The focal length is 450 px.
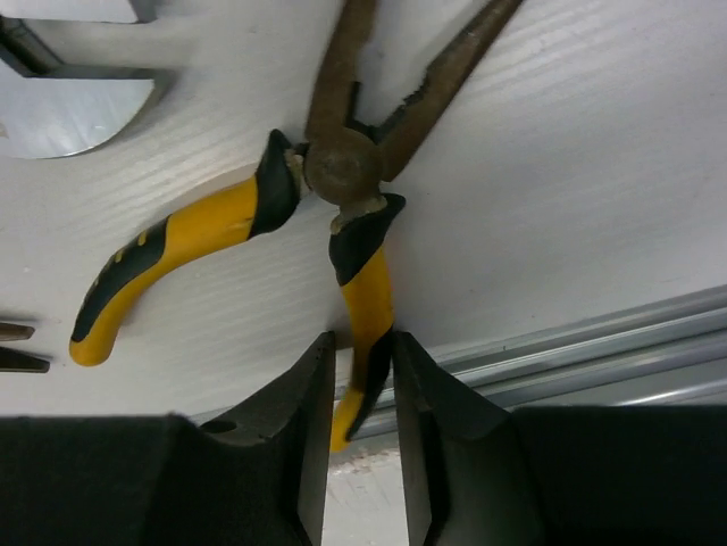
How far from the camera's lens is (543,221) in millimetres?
122

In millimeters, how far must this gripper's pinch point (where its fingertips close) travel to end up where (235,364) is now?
45

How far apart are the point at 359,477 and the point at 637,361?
113 mm

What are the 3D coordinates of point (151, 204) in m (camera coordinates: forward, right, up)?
(0.119, -0.058, 0.019)

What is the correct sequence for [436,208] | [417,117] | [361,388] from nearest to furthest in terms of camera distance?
[417,117]
[436,208]
[361,388]

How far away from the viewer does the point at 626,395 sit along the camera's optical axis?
0.519 ft

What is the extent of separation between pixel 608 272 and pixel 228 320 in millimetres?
117

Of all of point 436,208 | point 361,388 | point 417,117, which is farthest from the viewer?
point 361,388

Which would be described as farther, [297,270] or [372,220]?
[297,270]

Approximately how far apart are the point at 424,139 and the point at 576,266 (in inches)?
2.45

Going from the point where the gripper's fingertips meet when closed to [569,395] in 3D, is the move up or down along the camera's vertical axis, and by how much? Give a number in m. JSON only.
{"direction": "down", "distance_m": 0.019}

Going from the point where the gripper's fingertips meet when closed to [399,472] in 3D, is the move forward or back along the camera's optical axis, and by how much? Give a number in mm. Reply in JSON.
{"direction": "forward", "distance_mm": 31}

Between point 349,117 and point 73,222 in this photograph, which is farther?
point 73,222

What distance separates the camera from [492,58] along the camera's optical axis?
99 mm

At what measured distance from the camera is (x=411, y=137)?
10.2 centimetres

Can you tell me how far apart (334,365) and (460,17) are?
10.3 cm

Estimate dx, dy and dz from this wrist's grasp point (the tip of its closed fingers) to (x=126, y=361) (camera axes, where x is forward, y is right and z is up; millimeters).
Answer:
(5, -82, -6)

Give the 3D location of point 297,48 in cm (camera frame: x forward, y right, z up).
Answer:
(9.8, -1.6, 5.0)

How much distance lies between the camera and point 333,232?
0.369 feet

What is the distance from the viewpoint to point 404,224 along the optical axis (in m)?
0.123

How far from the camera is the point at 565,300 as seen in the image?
0.453ft

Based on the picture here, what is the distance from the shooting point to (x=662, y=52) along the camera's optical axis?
0.321 feet

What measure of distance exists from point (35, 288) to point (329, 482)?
0.128 metres

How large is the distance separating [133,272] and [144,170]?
27 mm

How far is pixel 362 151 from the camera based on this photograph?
0.331 feet

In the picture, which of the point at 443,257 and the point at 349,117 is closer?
the point at 349,117

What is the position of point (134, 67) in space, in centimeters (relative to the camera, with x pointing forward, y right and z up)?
(9.7, -5.1, 4.6)
